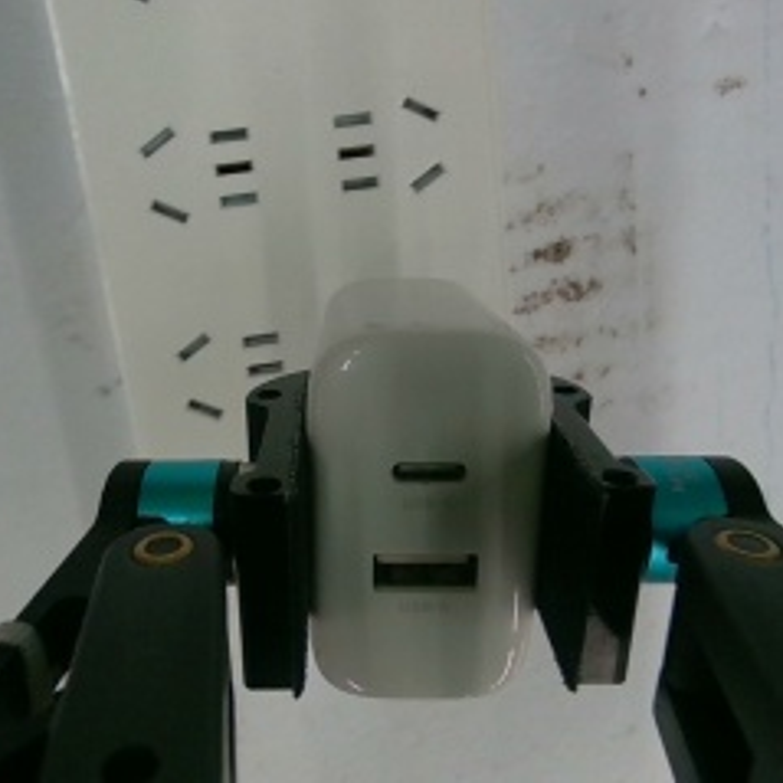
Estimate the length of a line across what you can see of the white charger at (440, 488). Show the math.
Real size: about 2.9 cm
Edge pixels: (316, 488), (542, 488)
Apparent size = 542 - 316 = 226 px
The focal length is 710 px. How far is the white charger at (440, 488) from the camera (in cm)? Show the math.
Depth = focal length * real size / apparent size = 710 * 2.9 / 226 = 9.1 cm
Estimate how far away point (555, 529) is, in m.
0.089
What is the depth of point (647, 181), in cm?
18.2
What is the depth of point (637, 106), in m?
0.178
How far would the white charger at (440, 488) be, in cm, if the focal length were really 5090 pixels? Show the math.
Depth = focal length * real size / apparent size = 5090 * 2.9 / 226 = 65.3 cm
